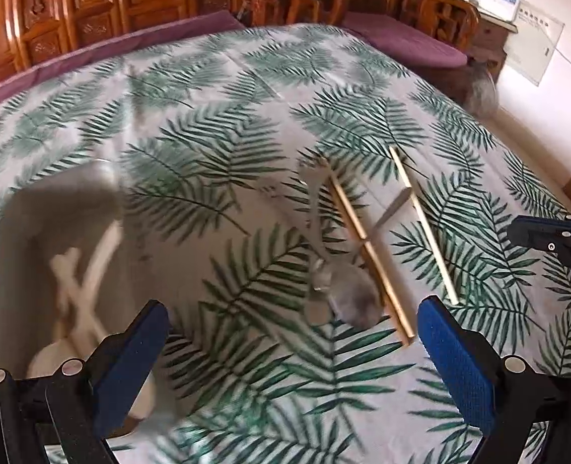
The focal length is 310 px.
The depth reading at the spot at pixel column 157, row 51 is 0.49 m.
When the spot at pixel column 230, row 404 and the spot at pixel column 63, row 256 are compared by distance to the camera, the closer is the spot at pixel column 230, row 404.
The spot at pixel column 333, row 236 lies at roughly 0.26 m from the camera.
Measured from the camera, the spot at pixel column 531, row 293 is 0.23 m away.
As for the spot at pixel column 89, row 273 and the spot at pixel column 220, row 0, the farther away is the spot at pixel column 220, row 0.
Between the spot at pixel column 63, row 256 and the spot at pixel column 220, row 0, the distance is 1.20 m.
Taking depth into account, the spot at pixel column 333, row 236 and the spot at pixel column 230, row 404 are 0.16 m apart.
